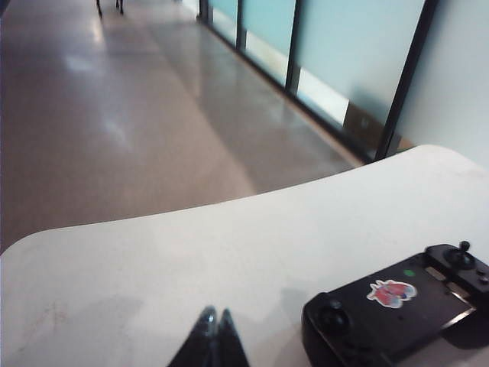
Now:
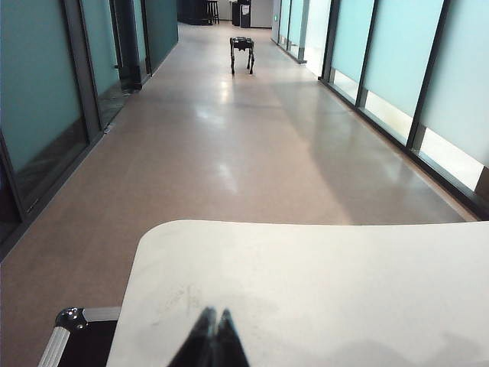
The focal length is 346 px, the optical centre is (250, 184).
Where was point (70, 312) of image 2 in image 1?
out of view
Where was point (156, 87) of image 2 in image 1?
[7, 37]
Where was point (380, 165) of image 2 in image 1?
[265, 108]
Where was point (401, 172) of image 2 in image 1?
[284, 114]
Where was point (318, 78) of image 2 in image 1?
[196, 17]
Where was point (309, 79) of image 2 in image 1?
[188, 19]
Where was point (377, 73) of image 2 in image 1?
[252, 12]
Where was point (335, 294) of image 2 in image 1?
[193, 277]
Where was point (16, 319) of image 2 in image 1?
out of view
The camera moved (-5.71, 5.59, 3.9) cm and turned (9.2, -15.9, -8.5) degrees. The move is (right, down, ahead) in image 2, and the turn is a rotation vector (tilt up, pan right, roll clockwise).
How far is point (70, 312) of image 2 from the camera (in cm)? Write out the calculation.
Same point in image 1: out of view, so can't triangulate
Depth ~ 60.7 cm
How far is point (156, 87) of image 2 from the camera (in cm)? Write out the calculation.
Same point in image 1: (7, 37)
Lens distortion: small
With the camera's turn undone = (7, 37) rotated by (-9.2, 15.9, 8.5) degrees = (153, 91)
Parallax in y = 91 - 87 = 4 px, too small to triangulate
Depth ~ 446.8 cm
